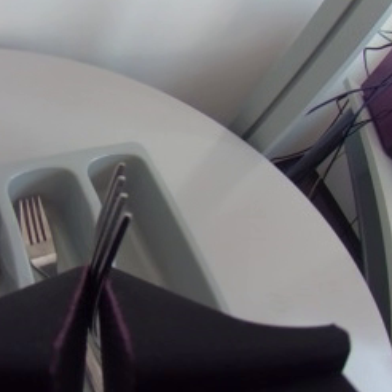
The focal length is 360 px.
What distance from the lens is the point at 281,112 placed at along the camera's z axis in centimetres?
47.2

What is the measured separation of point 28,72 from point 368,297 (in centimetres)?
54.9

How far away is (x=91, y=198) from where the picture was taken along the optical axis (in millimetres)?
259

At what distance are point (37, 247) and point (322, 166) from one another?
105.1cm

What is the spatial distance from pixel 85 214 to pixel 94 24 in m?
0.345

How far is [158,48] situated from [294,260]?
0.415 m

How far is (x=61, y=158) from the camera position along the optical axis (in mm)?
261

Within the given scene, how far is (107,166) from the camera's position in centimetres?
29.4

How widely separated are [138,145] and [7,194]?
0.409ft

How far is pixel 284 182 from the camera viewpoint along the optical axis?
0.502 metres

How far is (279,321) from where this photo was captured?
1.208 feet

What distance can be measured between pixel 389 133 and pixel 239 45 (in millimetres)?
409

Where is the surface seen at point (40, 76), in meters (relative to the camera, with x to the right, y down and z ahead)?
(-0.177, -0.140, 0.379)

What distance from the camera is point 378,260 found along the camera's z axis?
627 mm

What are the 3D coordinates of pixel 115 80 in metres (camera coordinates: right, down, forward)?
(-0.099, -0.149, 0.441)

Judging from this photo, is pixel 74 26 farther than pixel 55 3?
Yes

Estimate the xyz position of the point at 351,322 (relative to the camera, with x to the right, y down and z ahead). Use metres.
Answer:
(0.214, 0.163, 0.430)

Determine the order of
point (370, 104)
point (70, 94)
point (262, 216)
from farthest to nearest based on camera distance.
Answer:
point (370, 104) > point (262, 216) > point (70, 94)

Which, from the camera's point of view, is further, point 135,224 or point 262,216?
point 262,216

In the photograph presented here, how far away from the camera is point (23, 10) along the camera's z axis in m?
0.378

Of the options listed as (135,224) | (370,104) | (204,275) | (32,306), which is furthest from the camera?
(370,104)

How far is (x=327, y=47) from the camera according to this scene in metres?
0.395

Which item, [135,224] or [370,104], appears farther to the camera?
[370,104]
